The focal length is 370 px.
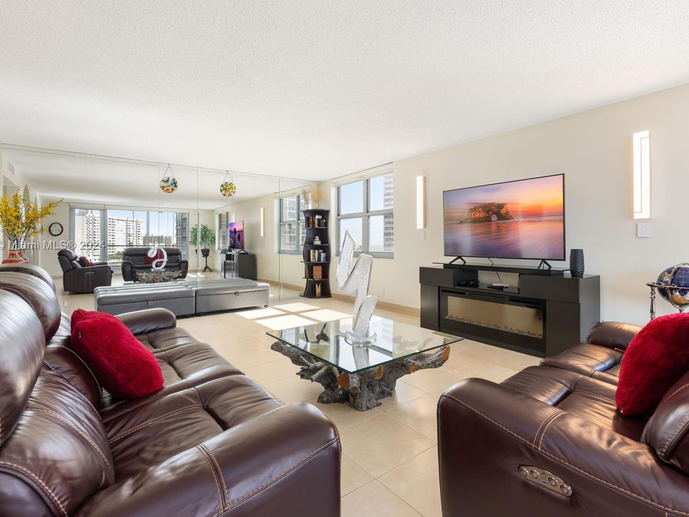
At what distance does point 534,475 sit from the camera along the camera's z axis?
3.25ft

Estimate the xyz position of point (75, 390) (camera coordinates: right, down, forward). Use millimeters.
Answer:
(-806, 397, 1182)

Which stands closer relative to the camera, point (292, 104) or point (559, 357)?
point (559, 357)

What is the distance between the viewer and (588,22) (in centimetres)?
207

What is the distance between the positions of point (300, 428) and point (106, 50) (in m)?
2.85

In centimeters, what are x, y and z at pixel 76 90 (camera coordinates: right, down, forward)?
(-225, -143, 322)

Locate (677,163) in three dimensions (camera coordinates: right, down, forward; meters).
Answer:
(2.83, -0.81, 2.91)

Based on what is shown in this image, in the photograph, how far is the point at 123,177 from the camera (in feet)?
19.4

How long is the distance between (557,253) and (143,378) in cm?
352

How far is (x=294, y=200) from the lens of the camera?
24.5 ft

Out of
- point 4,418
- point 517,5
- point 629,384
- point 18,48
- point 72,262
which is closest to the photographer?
point 4,418

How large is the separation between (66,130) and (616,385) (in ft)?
18.2

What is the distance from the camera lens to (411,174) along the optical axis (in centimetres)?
547

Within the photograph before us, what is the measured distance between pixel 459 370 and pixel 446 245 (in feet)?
6.26

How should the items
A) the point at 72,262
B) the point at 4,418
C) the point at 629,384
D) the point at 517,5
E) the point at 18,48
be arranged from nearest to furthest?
the point at 4,418 < the point at 629,384 < the point at 517,5 < the point at 18,48 < the point at 72,262

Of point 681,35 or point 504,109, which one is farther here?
point 504,109

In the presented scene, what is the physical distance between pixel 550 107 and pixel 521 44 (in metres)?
1.34

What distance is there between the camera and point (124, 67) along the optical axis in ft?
9.13

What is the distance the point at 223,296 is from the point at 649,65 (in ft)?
18.0

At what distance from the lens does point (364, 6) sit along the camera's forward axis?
2.01 m

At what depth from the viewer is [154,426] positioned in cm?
139

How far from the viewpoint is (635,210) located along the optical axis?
3149mm

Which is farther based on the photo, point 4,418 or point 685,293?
point 685,293
